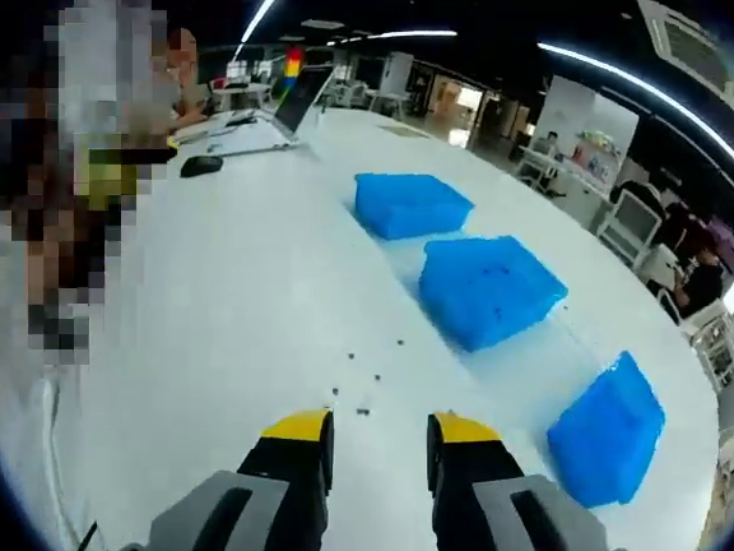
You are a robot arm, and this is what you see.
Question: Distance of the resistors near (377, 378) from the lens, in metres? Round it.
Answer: Roughly 0.22 metres.

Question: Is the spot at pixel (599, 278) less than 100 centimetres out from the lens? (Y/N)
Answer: Y

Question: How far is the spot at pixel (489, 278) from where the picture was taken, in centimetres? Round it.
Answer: It's about 36 centimetres away.

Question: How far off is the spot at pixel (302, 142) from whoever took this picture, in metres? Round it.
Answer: Roughly 0.73 metres from the viewpoint.

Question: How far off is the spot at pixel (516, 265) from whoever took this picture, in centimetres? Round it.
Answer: It's 35 centimetres away.

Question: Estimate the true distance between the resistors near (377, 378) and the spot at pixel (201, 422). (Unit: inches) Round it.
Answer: Straight line: 6 inches.

